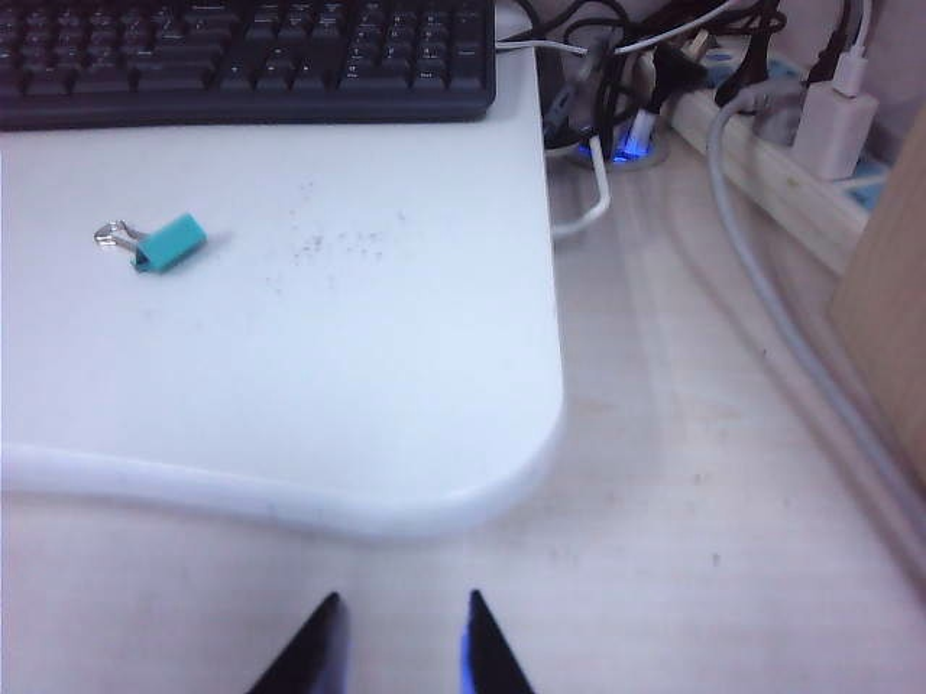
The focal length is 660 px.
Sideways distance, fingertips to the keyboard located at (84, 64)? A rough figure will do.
21 cm left
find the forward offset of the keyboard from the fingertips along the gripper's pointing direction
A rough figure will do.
approx. 32 cm
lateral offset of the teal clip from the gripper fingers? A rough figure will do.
11 cm left
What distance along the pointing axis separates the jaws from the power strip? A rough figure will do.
approx. 27 cm
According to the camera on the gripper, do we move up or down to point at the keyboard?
up
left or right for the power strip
right
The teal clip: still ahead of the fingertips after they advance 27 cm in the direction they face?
no
